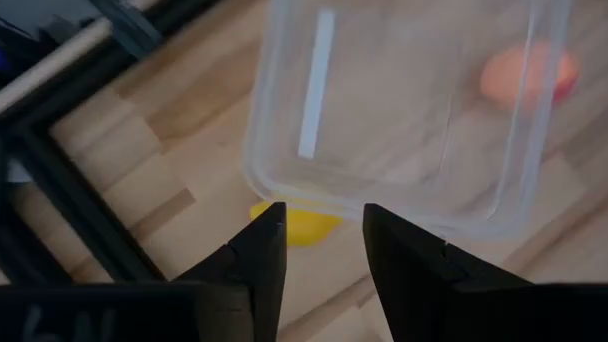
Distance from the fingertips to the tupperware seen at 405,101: 7 in.
